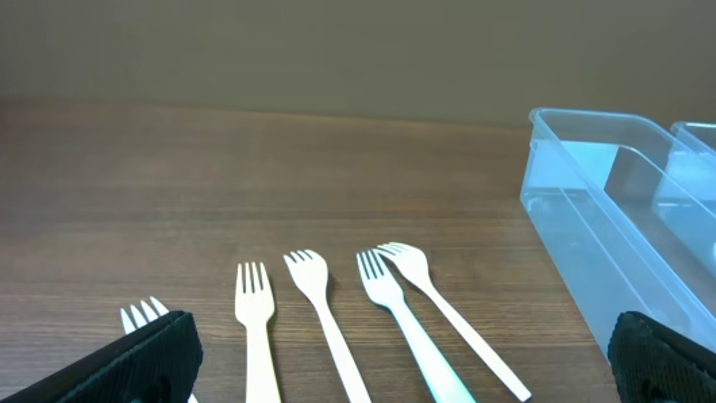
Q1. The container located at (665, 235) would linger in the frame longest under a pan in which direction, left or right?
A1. Right.

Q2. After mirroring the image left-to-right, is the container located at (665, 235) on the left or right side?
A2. Left.

